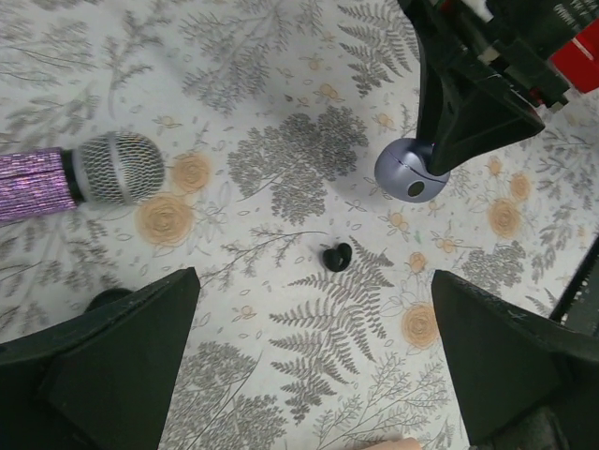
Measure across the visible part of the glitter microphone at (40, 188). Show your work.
Physical size ≈ 3.9 cm
Edge pixels: (34, 151), (44, 214)
Apparent size = √((44 - 34)² + (214 - 151)²) = 64 px
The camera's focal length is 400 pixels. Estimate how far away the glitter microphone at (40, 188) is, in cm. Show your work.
Depth = focal length × physical size / apparent size = 400 × 3.9 / 64 = 24.4 cm
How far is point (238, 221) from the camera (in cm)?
31.9
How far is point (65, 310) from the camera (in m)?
0.272
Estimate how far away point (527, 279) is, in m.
0.414
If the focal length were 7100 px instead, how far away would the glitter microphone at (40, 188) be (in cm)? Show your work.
Depth = focal length × physical size / apparent size = 7100 × 3.9 / 64 = 432.7 cm
